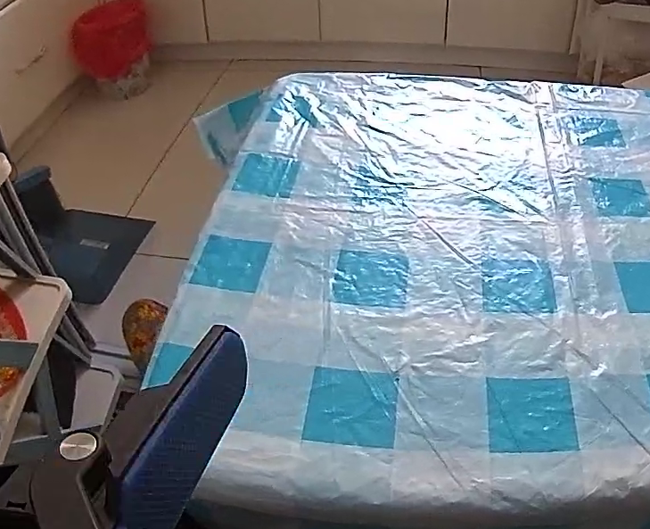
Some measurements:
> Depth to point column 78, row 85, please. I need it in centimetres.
around 155.7 centimetres
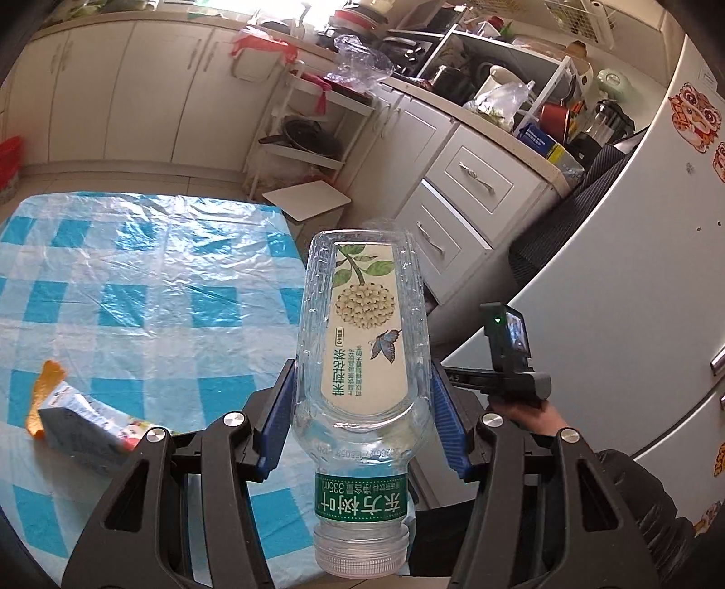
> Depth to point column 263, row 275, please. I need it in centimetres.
around 34.3 centimetres
